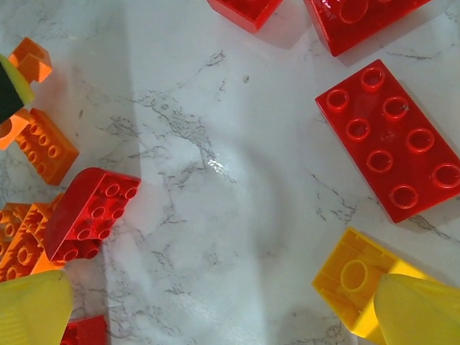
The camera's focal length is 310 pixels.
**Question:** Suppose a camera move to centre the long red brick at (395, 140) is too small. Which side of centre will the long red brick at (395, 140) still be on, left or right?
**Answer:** Right

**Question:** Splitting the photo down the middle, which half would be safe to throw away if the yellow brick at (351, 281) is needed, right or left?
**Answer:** Left

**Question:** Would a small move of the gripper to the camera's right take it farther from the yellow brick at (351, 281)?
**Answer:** No

